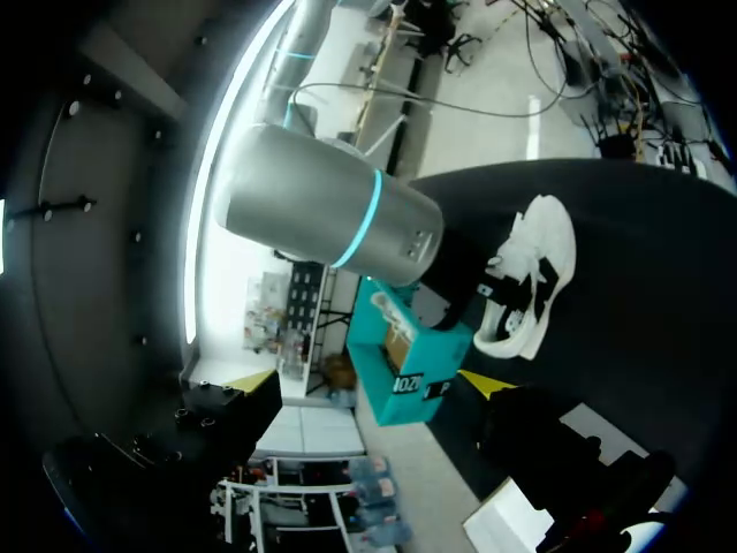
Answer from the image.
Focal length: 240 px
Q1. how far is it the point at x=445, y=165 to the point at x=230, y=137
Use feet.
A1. approx. 8.8 ft

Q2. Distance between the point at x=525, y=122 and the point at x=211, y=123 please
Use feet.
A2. approx. 10.7 ft

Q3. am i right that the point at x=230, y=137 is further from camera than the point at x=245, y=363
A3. no

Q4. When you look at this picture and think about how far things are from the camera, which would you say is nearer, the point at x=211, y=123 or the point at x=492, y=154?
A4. the point at x=492, y=154

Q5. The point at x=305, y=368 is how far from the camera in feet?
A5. approx. 10.8 ft

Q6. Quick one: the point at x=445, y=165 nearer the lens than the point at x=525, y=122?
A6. no

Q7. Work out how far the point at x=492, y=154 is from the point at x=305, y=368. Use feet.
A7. approx. 11.1 ft

